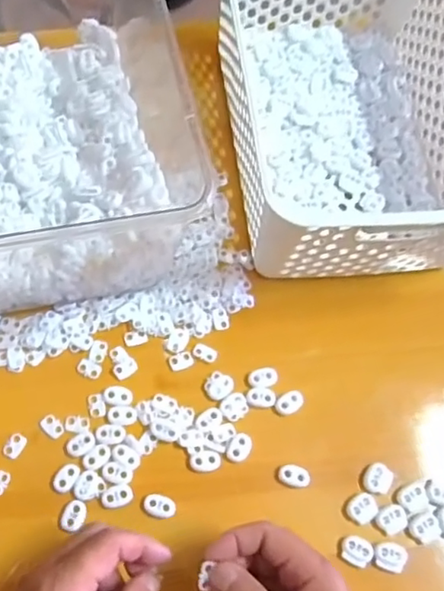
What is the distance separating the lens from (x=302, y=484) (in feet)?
1.436

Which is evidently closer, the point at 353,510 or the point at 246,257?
the point at 353,510

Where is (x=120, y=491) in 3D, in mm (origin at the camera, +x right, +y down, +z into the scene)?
(-75, 145, 415)

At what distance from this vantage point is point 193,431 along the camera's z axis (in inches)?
17.42

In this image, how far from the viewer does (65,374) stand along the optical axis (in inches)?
17.73

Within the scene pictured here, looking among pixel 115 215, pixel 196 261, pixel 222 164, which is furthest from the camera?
pixel 222 164

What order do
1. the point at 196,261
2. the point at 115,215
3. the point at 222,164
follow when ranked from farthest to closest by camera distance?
the point at 222,164 → the point at 196,261 → the point at 115,215

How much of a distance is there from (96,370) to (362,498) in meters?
0.223

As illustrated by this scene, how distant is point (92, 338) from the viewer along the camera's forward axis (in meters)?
0.465

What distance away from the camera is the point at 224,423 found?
1.476 feet

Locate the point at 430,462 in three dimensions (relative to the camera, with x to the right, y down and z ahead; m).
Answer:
(0.155, 0.129, 0.458)

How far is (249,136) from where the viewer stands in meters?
0.557

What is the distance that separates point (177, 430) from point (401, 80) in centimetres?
39.9

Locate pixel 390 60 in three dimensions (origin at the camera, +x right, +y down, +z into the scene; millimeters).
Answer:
(155, -219, 621)

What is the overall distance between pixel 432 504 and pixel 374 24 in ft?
1.510

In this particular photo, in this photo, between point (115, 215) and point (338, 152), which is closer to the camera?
point (115, 215)

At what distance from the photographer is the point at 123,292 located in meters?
0.483

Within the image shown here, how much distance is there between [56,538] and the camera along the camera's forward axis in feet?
1.299

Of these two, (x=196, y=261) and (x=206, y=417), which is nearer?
(x=206, y=417)

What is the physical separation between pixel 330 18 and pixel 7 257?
0.406 metres

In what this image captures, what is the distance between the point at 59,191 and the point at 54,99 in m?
0.111

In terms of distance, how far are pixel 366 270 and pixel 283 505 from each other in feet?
0.655

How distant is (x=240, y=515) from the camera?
0.424 m
